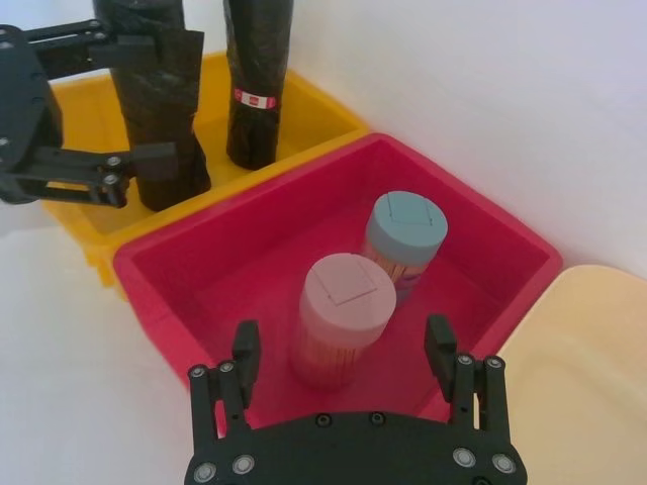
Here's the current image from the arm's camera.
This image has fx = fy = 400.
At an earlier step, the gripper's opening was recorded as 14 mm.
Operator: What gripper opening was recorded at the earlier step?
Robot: The recorded gripper opening was 14 mm.
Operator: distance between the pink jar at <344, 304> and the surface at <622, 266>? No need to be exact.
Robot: Around 20cm.
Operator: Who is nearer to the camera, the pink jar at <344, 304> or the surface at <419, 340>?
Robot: The pink jar at <344, 304>.
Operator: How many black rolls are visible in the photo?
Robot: Two black rolls.
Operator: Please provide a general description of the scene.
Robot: Several colored plastic bins rest on a white surface beside a pale wall. A yellow bin holds dark rolls, a red bin holds lidded containers of thin sticks, and a pale peach bin is partly visible at the right. Black robotic gripper parts appear at the left and along the bottom of the view.
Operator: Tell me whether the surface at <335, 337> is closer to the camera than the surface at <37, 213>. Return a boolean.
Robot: True
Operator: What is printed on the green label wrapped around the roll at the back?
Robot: The label on that roll is red and white rather than green, and its print is too small to read.
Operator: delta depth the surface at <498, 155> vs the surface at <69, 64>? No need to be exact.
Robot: Around 9cm.
